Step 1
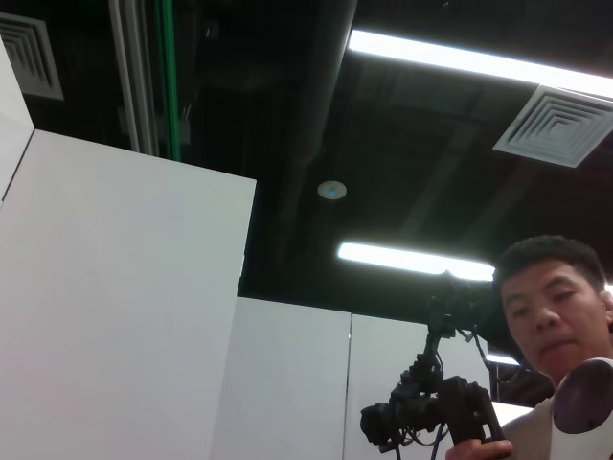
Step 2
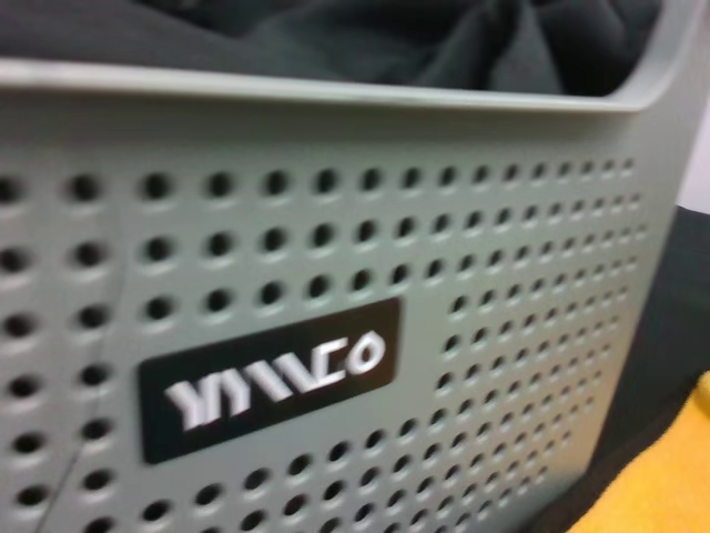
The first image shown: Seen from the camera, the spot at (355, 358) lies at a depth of 1.6 m.
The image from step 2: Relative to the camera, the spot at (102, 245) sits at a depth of 0.1 m.
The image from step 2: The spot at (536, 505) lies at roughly 0.2 m from the camera.
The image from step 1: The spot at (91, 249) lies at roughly 0.9 m from the camera.
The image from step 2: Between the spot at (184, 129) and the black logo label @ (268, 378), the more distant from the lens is the black logo label @ (268, 378).
